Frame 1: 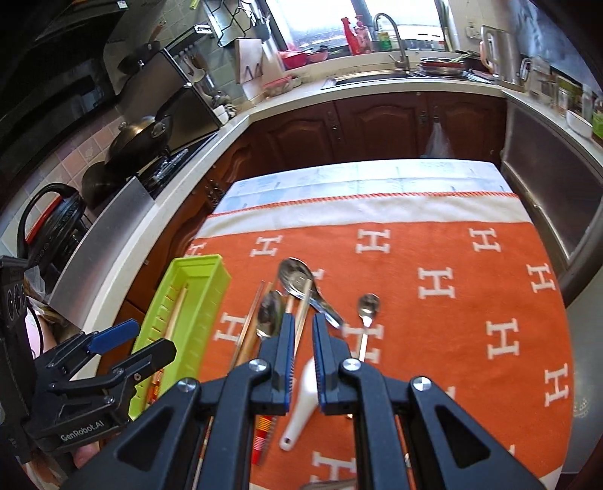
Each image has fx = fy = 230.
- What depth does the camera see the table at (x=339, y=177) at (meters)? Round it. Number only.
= 0.45
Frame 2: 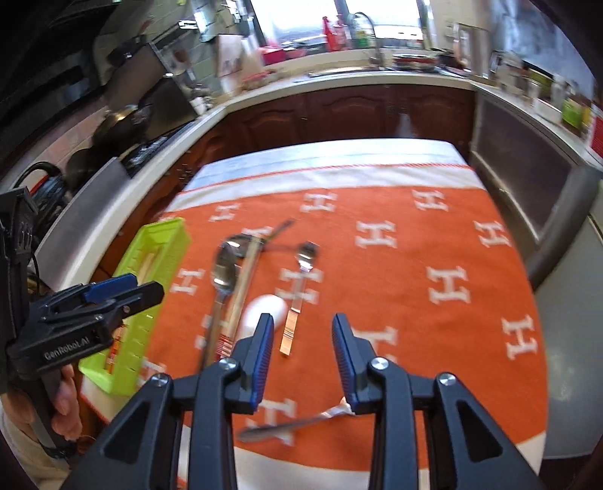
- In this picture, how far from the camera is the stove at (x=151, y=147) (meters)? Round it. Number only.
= 0.63
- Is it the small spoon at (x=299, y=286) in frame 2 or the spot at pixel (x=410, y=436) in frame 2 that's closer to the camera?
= spot at pixel (x=410, y=436) in frame 2
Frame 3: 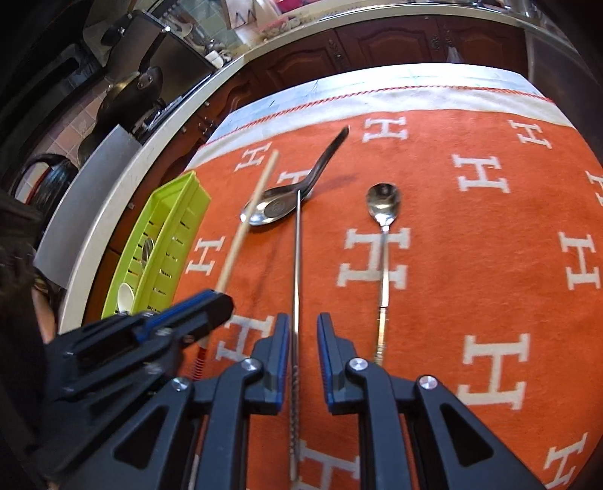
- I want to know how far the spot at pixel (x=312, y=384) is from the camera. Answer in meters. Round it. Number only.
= 0.13
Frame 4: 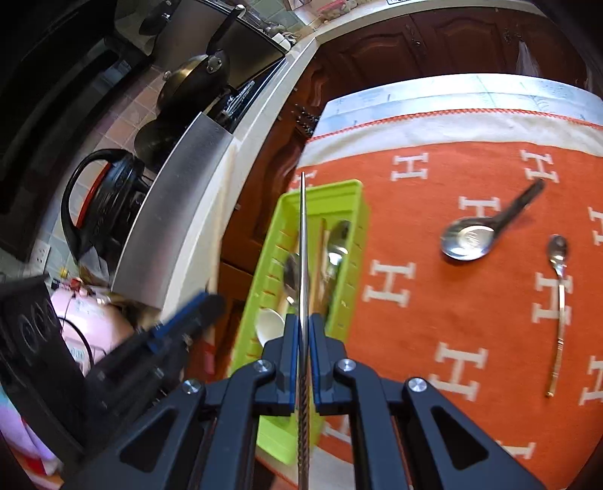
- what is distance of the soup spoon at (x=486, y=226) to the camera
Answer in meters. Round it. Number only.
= 0.16
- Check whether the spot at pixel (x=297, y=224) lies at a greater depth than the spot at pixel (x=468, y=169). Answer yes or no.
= Yes.
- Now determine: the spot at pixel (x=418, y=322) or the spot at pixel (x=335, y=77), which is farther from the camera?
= spot at pixel (x=335, y=77)
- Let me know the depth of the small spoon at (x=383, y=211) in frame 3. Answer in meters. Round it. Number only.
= 0.15
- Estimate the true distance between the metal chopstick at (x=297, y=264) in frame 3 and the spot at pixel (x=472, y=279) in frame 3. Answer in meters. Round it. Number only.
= 0.12
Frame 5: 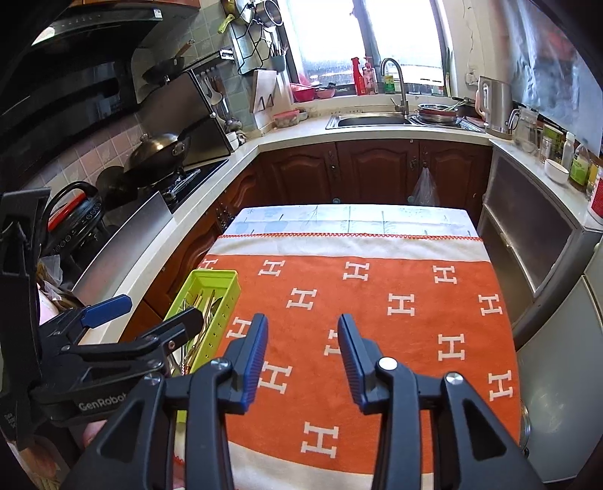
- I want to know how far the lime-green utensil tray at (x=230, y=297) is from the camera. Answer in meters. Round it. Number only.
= 0.40
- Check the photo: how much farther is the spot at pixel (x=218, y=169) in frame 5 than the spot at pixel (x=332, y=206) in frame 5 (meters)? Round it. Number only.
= 0.17
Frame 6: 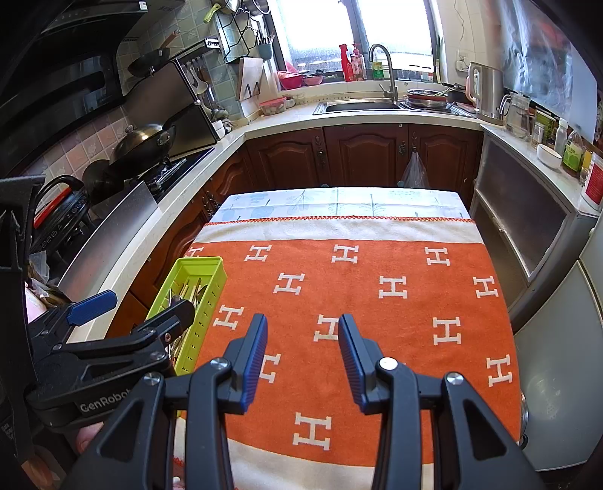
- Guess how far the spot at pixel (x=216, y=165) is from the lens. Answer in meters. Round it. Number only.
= 0.71
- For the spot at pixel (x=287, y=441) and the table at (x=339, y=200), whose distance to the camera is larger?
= table at (x=339, y=200)
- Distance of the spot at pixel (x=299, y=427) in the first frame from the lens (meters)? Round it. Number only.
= 0.19
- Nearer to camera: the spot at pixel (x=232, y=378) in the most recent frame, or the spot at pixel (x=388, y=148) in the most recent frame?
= spot at pixel (x=232, y=378) in the most recent frame
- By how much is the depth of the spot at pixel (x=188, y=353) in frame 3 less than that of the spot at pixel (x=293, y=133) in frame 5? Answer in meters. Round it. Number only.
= 0.80
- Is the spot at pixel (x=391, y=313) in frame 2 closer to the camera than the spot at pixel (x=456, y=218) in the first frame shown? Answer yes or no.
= Yes.
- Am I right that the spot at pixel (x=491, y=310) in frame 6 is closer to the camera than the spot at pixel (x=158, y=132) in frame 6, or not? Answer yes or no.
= Yes.
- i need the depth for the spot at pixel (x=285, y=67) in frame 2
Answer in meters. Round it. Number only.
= 1.01
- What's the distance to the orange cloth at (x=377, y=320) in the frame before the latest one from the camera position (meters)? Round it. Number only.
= 0.34
